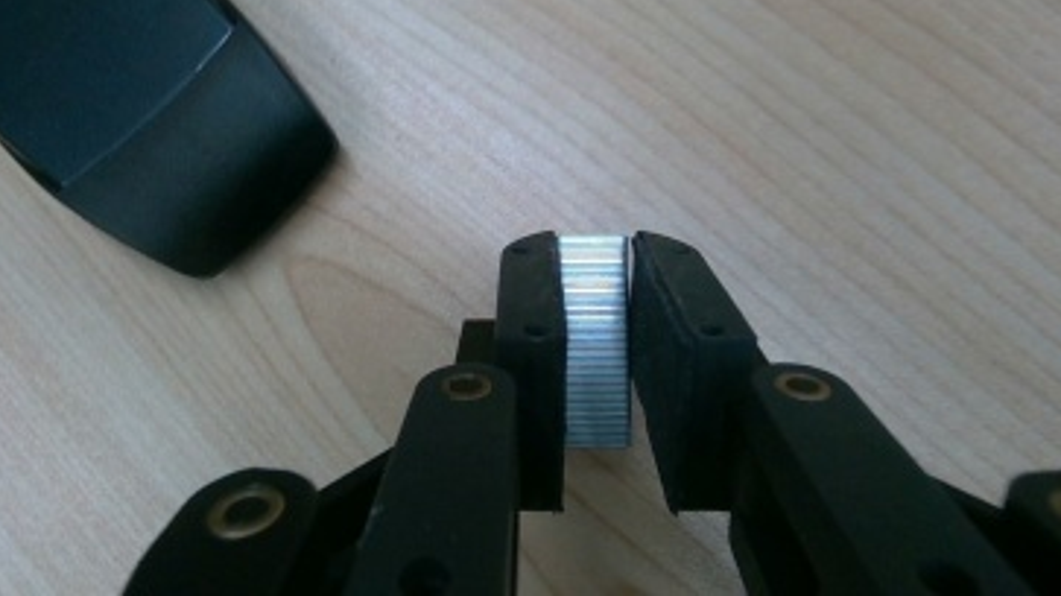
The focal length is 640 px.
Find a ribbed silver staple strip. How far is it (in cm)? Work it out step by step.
Location: (594, 334)
Edges: (594, 235), (594, 448)
Size in the image = 448 − 235 = 213 px
True size ≈ 3.4 cm
Depth = focal length × true size / size in the image = 640 × 3.4 / 213 = 10.2 cm
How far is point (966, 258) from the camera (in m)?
0.124
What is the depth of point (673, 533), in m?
0.115
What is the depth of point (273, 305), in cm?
12.6
